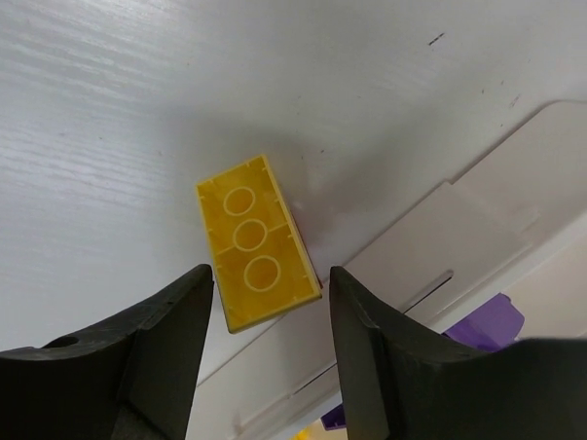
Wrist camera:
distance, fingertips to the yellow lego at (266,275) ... 3.0 centimeters
